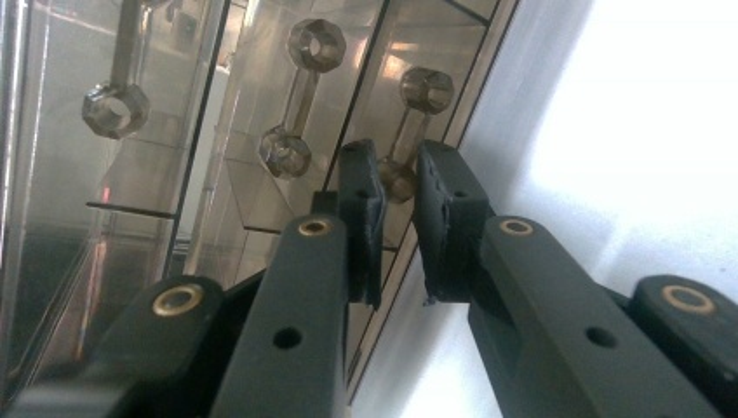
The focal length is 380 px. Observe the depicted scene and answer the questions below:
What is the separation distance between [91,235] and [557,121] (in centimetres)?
10.5

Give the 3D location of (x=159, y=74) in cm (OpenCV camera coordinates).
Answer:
(-4.2, -2.7, 7.6)

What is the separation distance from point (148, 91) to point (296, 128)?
3.1cm

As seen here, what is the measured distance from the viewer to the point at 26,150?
2.91 inches

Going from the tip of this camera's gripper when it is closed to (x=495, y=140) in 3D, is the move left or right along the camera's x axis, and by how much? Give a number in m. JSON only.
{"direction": "right", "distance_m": 0.029}

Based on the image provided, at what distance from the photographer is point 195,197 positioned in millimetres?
90

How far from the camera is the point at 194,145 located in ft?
0.28

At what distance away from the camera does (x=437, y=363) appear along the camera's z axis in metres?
0.11

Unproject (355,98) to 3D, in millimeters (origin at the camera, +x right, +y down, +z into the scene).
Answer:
(-3, -28, 95)

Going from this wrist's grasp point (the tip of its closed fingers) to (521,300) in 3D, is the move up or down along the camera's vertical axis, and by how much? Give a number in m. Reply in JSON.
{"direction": "down", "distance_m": 0.018}

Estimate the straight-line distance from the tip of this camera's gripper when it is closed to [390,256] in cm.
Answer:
1.9

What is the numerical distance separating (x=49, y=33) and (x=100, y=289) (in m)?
0.05

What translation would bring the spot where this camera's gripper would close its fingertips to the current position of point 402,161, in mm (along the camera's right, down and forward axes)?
(4, -8, -9)

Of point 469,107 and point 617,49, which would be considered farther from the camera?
point 469,107

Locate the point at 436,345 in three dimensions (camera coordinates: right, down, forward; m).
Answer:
(0.020, 0.040, 0.111)

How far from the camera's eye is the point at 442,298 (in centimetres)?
8.3

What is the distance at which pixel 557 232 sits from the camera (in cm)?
8.3

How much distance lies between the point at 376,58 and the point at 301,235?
0.05 meters

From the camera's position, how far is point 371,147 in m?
0.09

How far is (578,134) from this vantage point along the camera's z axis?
8.2 centimetres

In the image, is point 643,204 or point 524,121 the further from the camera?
point 524,121

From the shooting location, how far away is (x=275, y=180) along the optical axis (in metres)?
0.10

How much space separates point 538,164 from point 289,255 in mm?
62

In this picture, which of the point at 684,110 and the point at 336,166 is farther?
the point at 336,166

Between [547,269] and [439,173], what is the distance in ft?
0.10
